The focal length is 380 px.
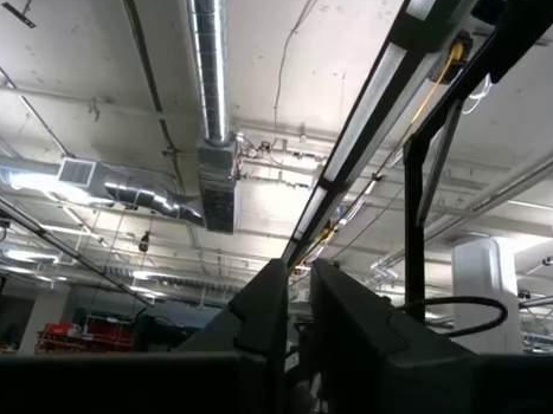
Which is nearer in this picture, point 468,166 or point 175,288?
point 468,166

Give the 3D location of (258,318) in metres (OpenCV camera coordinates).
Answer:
(-0.003, 0.020, 0.070)

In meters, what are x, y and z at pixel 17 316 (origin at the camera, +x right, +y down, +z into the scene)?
(-3.620, 1.528, 5.188)

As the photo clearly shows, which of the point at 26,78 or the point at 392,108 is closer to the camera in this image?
the point at 392,108

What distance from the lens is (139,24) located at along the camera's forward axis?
7.855ft

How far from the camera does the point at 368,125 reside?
185.0cm

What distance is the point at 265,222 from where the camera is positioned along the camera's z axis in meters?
4.582

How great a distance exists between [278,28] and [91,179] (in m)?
2.345

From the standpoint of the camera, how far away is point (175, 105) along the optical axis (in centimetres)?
300.9

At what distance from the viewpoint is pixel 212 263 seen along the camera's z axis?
584.0cm

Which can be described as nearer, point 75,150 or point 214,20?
point 214,20

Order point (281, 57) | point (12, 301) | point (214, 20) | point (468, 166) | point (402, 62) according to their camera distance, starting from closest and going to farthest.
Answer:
point (402, 62), point (214, 20), point (281, 57), point (468, 166), point (12, 301)

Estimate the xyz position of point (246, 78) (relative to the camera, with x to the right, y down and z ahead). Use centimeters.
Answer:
(-21.1, -90.5, 269.6)

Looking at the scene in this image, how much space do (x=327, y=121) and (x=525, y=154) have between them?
1.581m

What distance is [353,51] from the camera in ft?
7.845

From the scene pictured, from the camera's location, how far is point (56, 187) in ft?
12.033

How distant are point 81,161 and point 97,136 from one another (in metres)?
0.388

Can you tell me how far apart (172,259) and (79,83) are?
3472mm

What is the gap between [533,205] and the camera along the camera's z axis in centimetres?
369.8

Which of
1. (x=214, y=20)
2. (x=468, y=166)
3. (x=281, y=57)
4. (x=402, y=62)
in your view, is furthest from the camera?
(x=468, y=166)

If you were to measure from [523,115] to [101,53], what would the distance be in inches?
117.48

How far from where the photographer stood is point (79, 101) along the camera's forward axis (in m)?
3.077

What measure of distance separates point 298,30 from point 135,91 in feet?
4.525
